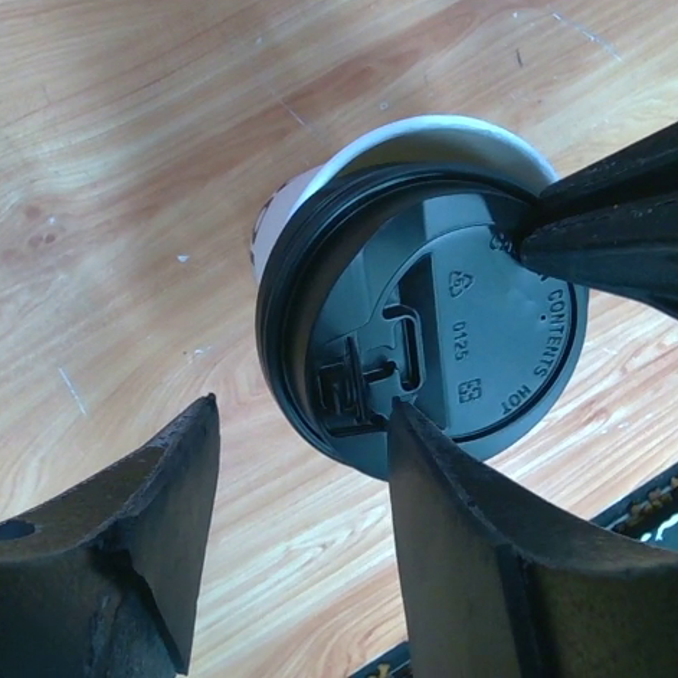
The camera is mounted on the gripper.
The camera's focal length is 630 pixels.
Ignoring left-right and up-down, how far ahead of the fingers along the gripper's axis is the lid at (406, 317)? 0.7 inches
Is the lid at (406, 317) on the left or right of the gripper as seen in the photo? right
